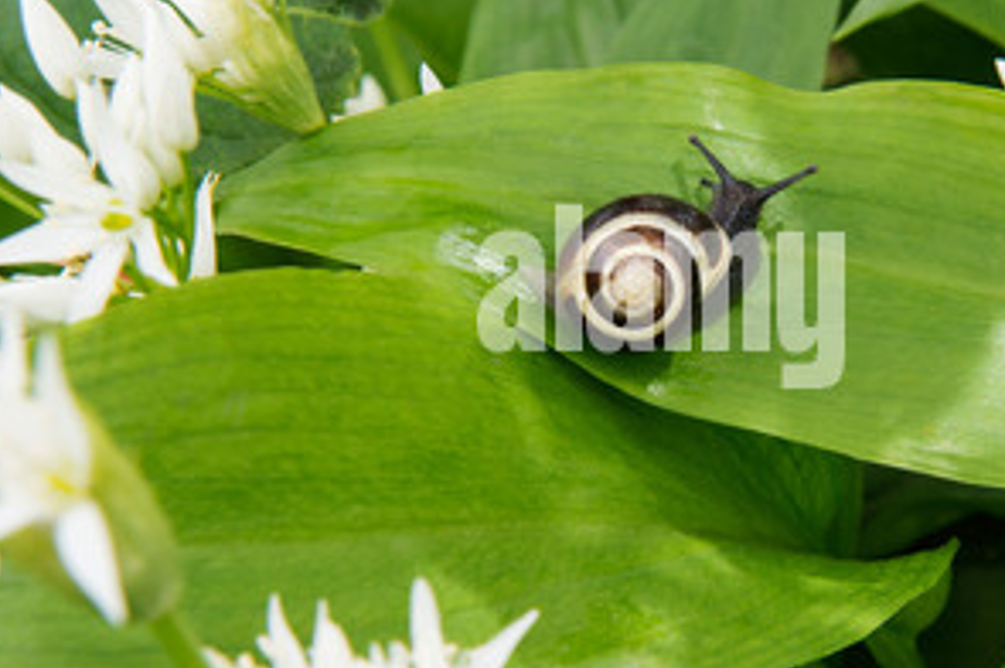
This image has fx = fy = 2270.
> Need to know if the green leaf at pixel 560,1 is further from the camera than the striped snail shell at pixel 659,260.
yes
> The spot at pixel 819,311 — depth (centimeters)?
The depth is 24.4 cm.
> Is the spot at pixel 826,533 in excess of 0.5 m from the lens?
no
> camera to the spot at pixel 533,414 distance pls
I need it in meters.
Roughly 0.242 m from the viewpoint.
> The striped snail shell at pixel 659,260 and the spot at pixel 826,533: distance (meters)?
About 0.044 m, straight-line.
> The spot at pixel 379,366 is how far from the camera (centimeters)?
Maybe 23.5 cm.
